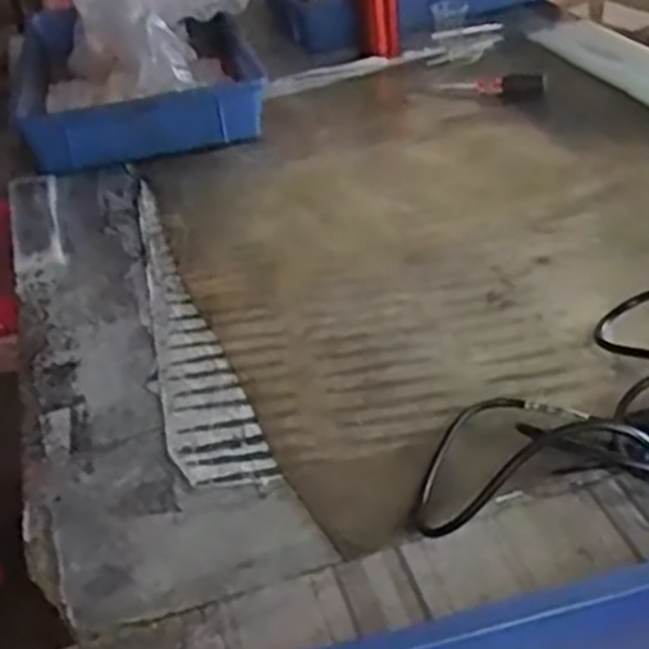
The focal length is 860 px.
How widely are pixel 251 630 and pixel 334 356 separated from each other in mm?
245

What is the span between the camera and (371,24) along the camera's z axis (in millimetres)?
1171

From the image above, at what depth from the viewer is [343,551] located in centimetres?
52.5

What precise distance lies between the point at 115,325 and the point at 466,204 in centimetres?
38.0

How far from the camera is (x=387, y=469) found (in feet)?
1.860

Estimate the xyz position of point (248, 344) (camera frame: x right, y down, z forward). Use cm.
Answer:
(-6.2, 1.7, 70.4)

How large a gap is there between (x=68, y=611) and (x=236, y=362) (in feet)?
0.786

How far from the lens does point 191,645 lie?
18.99 inches

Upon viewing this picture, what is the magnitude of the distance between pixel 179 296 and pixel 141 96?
0.301m

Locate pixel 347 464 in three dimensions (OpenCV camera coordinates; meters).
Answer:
(0.015, 0.093, 0.577)

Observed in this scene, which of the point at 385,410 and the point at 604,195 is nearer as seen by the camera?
the point at 385,410

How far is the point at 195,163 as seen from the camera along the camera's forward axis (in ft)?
3.187

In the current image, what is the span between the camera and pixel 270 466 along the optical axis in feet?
1.935

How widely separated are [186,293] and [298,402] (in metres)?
0.189

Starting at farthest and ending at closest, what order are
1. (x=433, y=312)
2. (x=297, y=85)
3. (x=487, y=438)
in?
1. (x=297, y=85)
2. (x=433, y=312)
3. (x=487, y=438)

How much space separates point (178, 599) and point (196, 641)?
3.2cm

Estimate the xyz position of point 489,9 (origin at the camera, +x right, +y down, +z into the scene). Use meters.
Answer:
(0.240, -0.457, 1.230)

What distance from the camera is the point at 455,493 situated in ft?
1.796

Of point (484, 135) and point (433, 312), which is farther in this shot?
point (484, 135)

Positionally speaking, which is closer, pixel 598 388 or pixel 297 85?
pixel 598 388

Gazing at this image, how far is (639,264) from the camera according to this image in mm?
731

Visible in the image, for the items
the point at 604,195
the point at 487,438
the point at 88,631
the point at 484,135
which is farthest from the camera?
the point at 484,135

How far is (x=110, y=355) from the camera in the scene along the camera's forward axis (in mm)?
706
